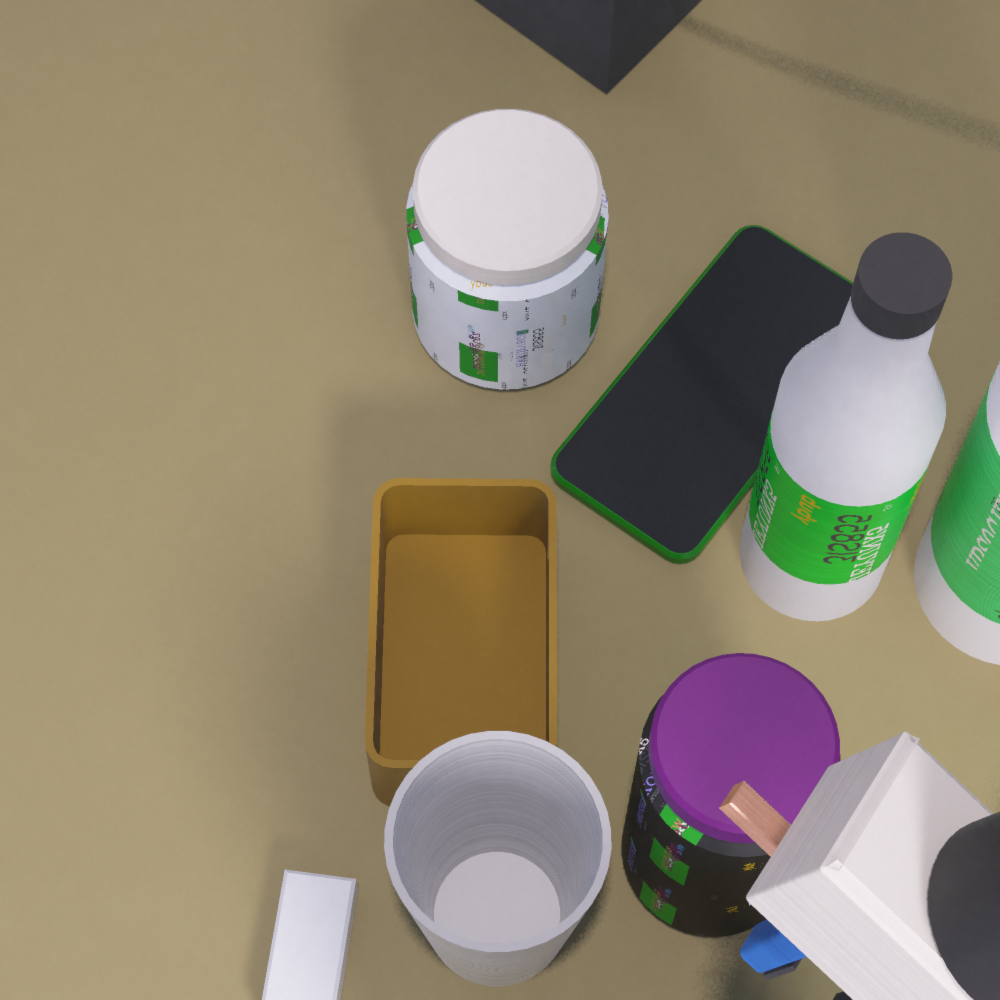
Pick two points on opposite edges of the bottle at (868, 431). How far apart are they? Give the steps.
Actual size ≈ 5.9 cm
Edge pixels: (777, 394), (931, 457)
Apparent size = √((931 − 777)² + (457 − 394)²) = 166 px
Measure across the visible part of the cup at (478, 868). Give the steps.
Actual size ≈ 7.9 cm
Edge pixels: (428, 940), (561, 750)
Apparent size = √((561 − 428)² + (940 − 750)²) = 232 px
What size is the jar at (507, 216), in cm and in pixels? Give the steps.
Actual size ≈ 12.0 cm
Edge pixels: (507, 109), (507, 388)
Apparent size = 388 − 109 = 279 px
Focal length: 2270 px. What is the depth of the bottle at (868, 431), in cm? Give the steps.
Distance from the camera = focal length × actual size ÷ apparent size = 2270 × 5.9 ÷ 166 = 80.7 cm
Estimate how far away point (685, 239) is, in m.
0.996
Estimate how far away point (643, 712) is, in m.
0.906
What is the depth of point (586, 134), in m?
1.018
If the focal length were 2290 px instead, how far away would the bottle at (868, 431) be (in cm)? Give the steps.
Distance from the camera = focal length × actual size ÷ apparent size = 2290 × 5.9 ÷ 166 = 81.4 cm
